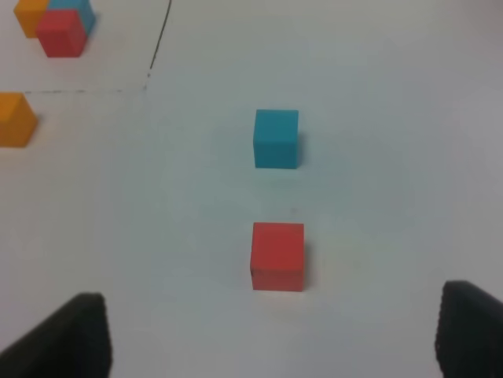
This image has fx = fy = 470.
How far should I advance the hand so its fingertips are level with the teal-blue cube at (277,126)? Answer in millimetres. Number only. 329
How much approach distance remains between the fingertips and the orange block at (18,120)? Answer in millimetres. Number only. 373
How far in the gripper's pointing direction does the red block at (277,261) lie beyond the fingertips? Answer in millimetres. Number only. 208
